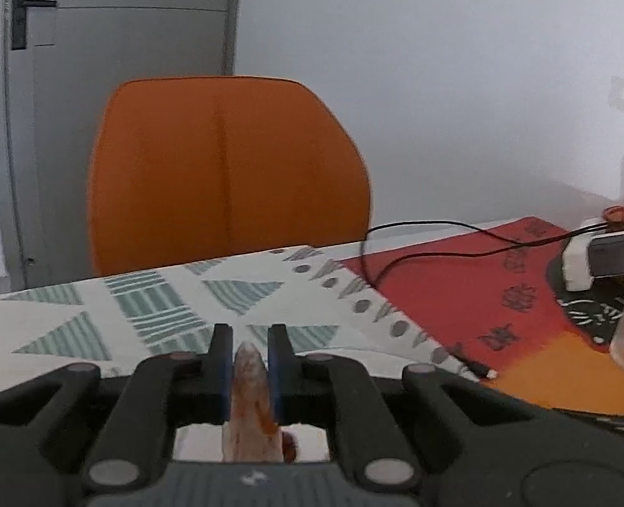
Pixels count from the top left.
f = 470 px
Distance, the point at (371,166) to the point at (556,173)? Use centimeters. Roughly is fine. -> 50 cm.
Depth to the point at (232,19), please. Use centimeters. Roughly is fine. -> 151 cm.
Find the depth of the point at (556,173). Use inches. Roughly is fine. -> 30 in.
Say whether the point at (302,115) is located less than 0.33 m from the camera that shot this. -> No.
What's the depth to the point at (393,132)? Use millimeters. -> 1058 mm.
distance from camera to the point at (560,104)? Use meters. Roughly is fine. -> 0.71 m.
